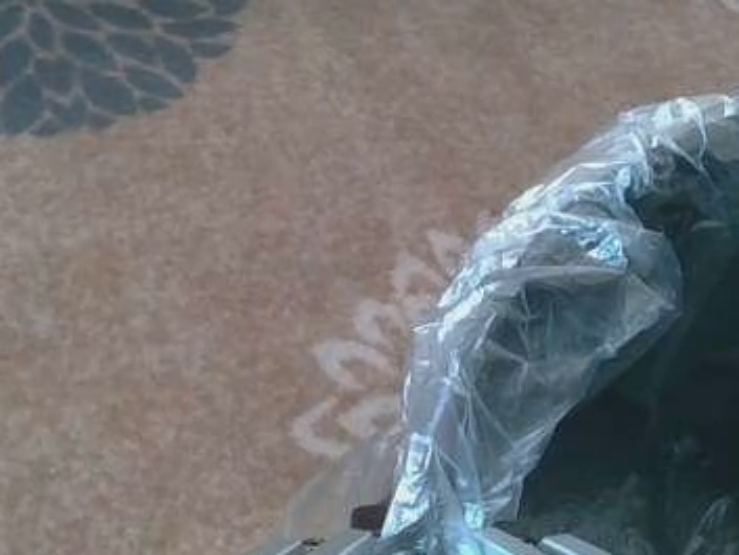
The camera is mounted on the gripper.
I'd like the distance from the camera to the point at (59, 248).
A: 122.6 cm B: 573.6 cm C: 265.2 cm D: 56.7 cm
D

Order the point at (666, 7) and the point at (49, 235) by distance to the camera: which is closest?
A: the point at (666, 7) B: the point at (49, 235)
B

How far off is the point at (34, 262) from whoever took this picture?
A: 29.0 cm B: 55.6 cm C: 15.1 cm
B

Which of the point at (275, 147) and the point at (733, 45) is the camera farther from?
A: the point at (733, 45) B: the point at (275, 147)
A

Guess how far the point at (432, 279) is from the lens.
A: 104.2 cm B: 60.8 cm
B

